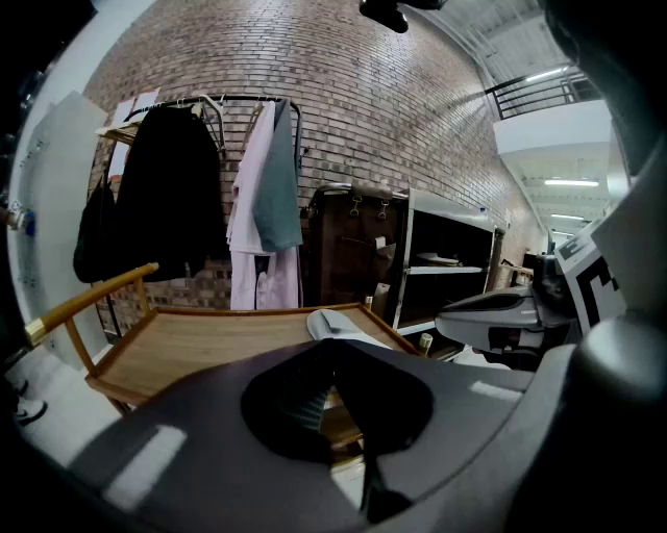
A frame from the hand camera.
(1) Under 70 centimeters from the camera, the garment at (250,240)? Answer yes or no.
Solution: yes
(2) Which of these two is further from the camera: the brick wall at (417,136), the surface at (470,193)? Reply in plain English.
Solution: It would be the surface at (470,193).
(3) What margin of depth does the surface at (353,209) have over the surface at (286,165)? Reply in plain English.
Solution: Something like 11.4 centimeters.
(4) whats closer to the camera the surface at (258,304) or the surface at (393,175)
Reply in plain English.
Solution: The surface at (258,304) is nearer the lens.
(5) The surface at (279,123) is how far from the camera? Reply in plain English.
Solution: 35.5 centimeters from the camera.
